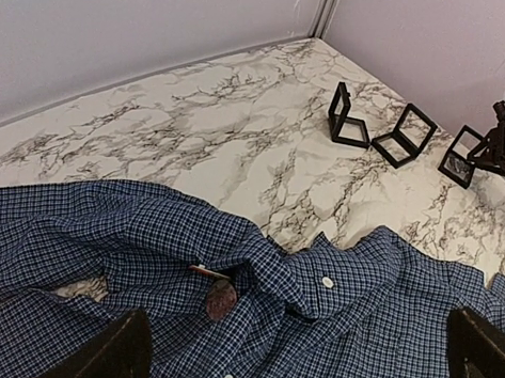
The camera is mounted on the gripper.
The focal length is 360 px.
In this photo, is the gripper on the right or the left side of the garment at <327, 320>?
Left.
Given that the mauve mottled disc won't move, must the garment at <327, 320> go left or right to reach it?
Left.
